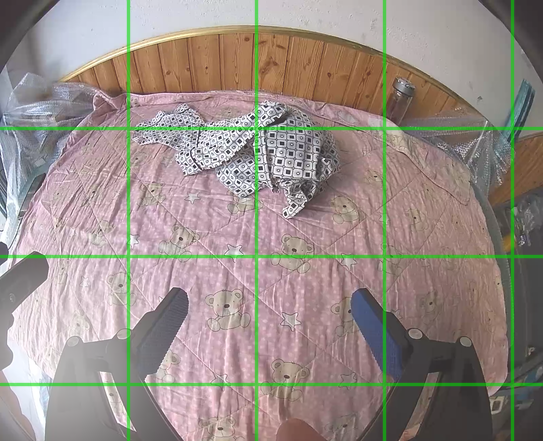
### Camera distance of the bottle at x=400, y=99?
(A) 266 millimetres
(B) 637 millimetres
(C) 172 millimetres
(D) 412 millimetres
(D) 412 millimetres

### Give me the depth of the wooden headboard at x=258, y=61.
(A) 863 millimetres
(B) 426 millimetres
(B) 426 millimetres

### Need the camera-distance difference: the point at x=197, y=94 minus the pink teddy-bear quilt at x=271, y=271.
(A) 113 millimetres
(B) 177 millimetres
(B) 177 millimetres

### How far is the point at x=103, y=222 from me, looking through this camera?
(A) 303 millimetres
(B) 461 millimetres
(A) 303 millimetres

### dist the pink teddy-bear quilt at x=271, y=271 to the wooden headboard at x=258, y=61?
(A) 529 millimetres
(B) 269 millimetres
(A) 529 millimetres

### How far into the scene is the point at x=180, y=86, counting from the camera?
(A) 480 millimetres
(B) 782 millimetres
(A) 480 millimetres

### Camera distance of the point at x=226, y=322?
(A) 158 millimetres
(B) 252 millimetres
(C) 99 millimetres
(B) 252 millimetres

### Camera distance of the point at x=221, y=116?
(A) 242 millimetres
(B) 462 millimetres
(B) 462 millimetres

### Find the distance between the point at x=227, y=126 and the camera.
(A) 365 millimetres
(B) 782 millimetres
(A) 365 millimetres

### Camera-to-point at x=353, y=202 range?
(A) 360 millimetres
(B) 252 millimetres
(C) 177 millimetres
(A) 360 millimetres

